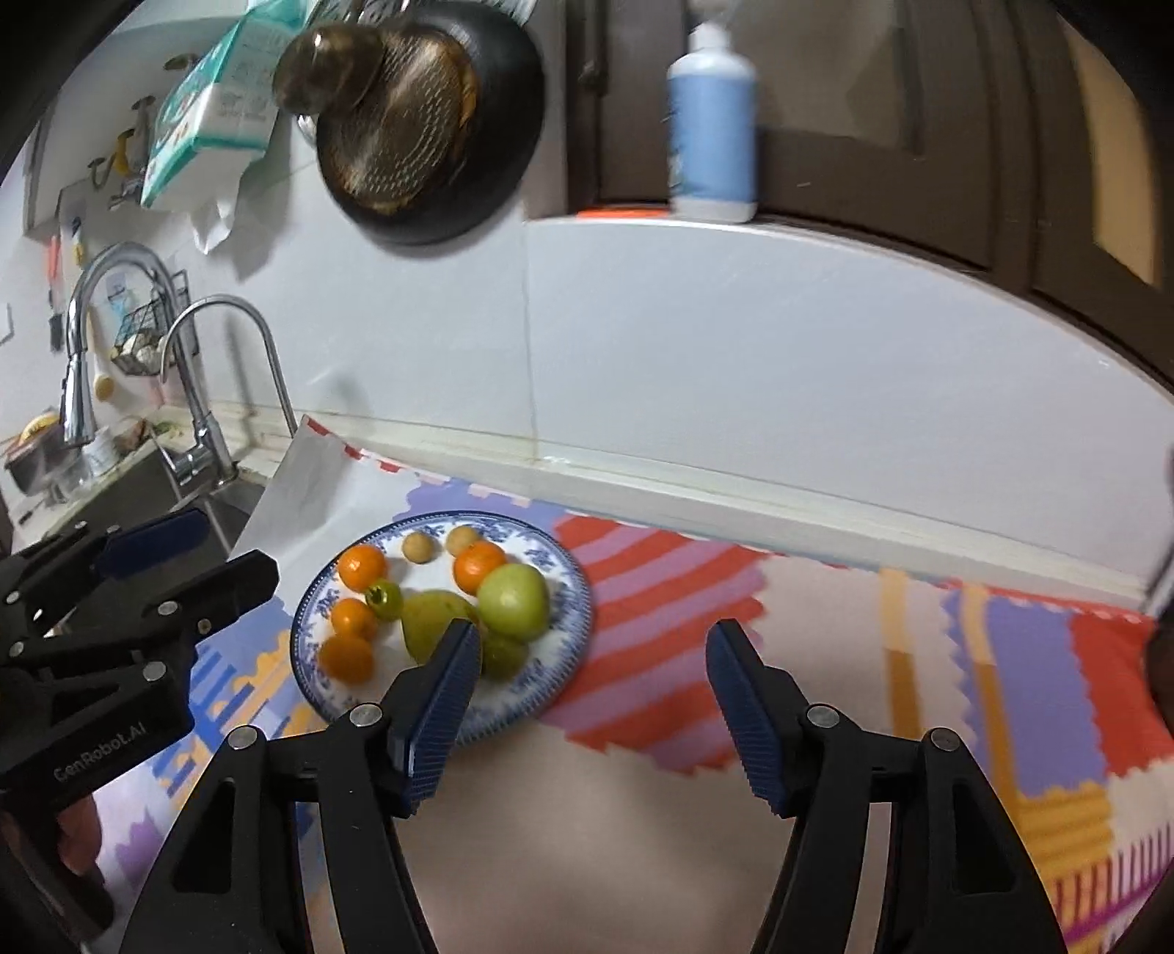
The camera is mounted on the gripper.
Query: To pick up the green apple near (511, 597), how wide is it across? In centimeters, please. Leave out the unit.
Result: 4.4
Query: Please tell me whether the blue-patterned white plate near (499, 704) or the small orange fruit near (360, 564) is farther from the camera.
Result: small orange fruit
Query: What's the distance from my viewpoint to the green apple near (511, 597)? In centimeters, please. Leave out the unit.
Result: 26.2
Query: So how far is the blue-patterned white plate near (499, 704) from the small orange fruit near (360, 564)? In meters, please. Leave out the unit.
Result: 0.147
